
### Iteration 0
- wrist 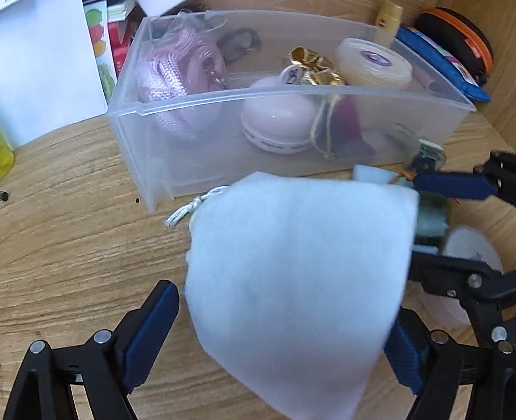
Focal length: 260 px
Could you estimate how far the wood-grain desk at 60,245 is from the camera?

13.7 cm

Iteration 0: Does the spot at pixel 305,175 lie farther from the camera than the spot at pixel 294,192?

yes


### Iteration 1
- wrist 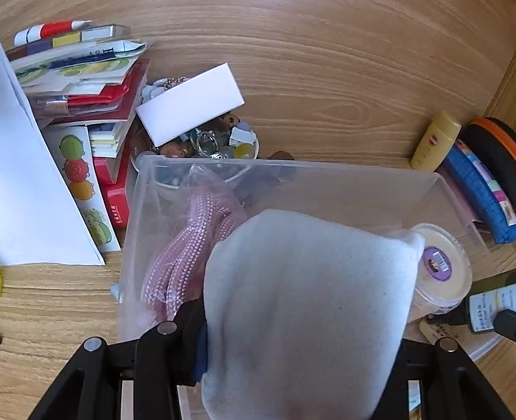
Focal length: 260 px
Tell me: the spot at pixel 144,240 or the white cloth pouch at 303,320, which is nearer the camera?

the white cloth pouch at 303,320

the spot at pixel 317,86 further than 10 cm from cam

yes

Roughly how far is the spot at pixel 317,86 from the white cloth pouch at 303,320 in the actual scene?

24.9 cm

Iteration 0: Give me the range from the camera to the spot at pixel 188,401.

9.9 cm

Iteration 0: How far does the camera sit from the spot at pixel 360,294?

8.3 cm

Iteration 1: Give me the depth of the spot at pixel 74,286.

16.2 cm

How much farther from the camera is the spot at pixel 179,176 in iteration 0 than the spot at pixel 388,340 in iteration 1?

8.7 cm

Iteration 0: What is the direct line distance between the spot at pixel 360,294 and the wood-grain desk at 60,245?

17.8 cm

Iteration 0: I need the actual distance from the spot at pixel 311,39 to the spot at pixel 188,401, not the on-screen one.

32.0 cm

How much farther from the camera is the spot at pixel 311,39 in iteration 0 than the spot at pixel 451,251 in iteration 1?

7.8 cm

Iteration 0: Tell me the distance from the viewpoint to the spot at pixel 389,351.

7.8 cm

